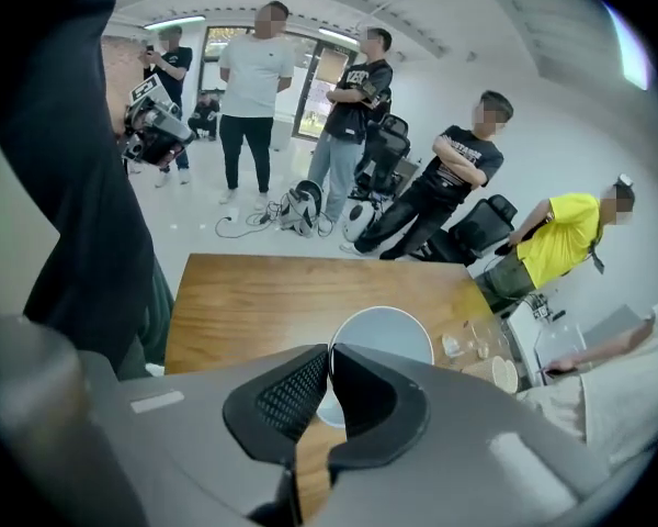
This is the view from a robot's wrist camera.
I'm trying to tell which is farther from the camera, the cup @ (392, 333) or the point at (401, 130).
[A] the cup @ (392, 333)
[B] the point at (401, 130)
[B]
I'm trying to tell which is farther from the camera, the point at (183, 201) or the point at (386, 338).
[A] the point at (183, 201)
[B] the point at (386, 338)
[A]
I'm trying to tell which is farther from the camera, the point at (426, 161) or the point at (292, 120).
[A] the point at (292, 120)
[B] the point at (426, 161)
[A]
